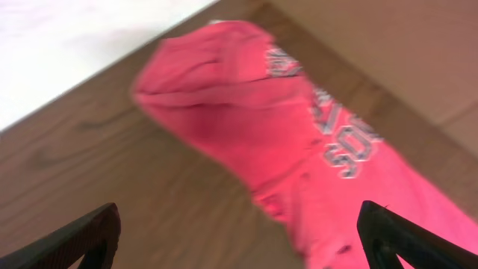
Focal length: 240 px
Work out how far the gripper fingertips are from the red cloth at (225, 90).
It measures 274 millimeters.
